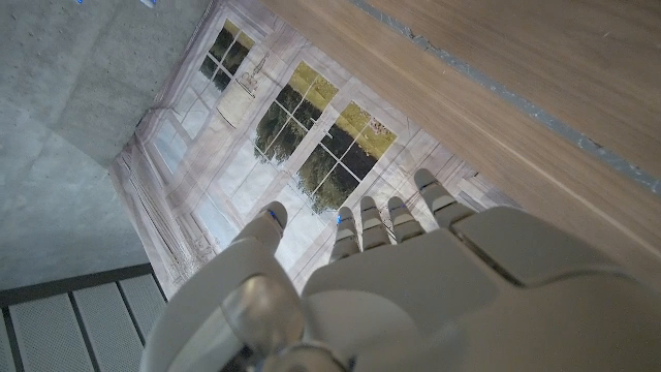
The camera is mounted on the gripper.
How far is point (176, 183) located from point (327, 206)? Report lengths in cm. Answer: 56.9 centimetres
Tell me the distance from the camera to point (176, 183). Report lengths in cm. Answer: 78.9 centimetres
How far is point (440, 36) from me, looking through this camera? Report lengths in cm. Answer: 23.7 centimetres
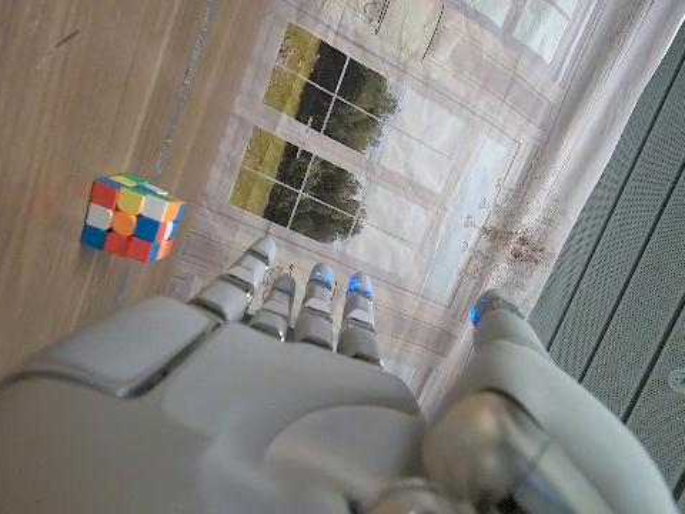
How far is point (150, 27) located from point (199, 76)? Report lengths in cm. Answer: 14.4 centimetres
Tell me the distance from the camera to point (150, 27). Report lengths in cm. Answer: 27.0 centimetres
How far is point (19, 267) from me, looking through this camera? Report lengths in cm. Answer: 21.8 centimetres
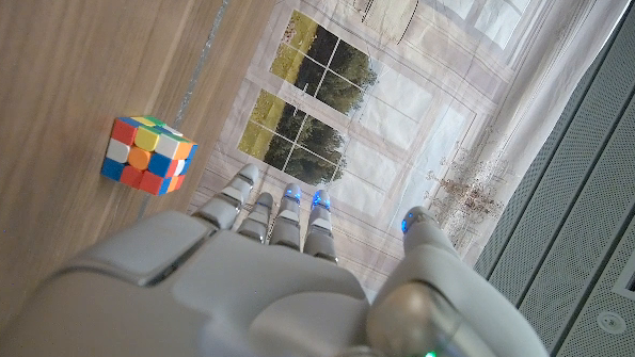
How far is point (221, 183) located from point (123, 6)? Report lengths in cm. Answer: 46.0 centimetres
Tell me the distance from the camera to point (539, 155). Report lengths in cm. Answer: 146.3 centimetres
How far is point (438, 76) from me, looking through this camera? Report lengths in cm. Answer: 65.4 centimetres
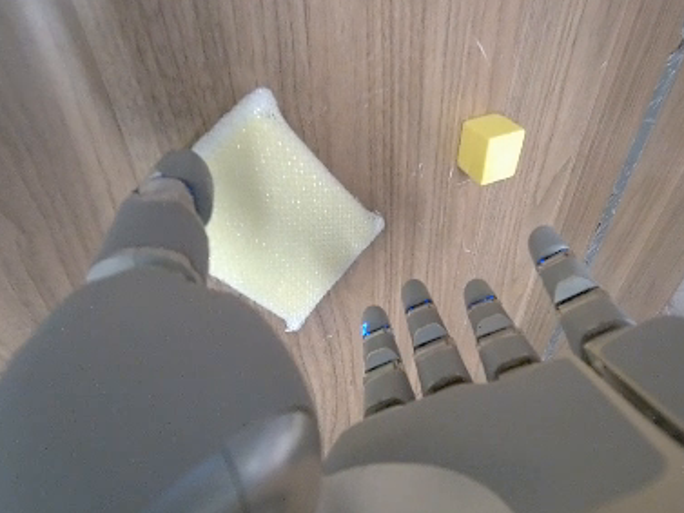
How far is point (360, 136) located from point (19, 169)? Report lengths in cm. Answer: 14.3 centimetres
Tell me the distance from the camera to point (260, 67). Report lengths in cm. Answer: 17.9 centimetres
How far is point (360, 136) from me, looking through this camera? Report lengths in cm. Answer: 21.5 centimetres
